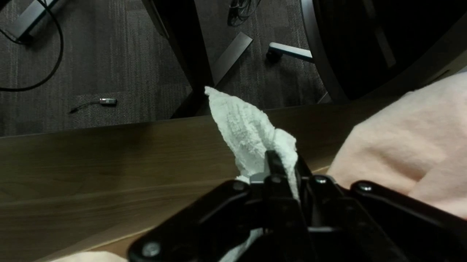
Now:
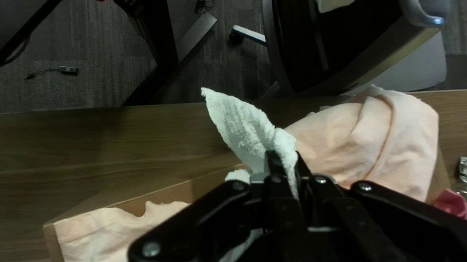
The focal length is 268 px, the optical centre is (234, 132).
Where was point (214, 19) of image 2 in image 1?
[249, 39]
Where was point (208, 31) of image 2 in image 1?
[244, 51]
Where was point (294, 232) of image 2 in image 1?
on the gripper
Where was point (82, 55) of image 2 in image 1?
[121, 87]
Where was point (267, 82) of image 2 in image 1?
[310, 100]
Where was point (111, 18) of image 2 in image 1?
[148, 49]
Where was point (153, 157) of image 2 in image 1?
[183, 181]
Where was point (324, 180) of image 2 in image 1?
on the gripper
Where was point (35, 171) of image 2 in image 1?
[50, 201]
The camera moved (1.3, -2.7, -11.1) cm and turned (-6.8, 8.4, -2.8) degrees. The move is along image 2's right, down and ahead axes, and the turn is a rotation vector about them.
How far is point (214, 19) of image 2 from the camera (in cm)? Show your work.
Same point in image 1: (249, 39)
Lens distortion: small
With the camera's turn undone = (249, 39) rotated by (6.8, -8.4, 2.8) degrees = (215, 1)
Shift in y = 1 - 19 = -18 px
Pixels from centre = 1 - 132 = -131 px
Depth = (focal length * move down - pixels from centre * move ahead) / shift = (268 * (-2.7) - (-131) * (-11.1)) / (-18) = (-723.6 - 1454.1) / (-18) = -2177.7 / (-18) = 121.0 cm
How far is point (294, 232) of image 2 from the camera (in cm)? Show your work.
Same point in image 1: it moves with the camera, so can't triangulate
Depth ≈ 8.6 cm
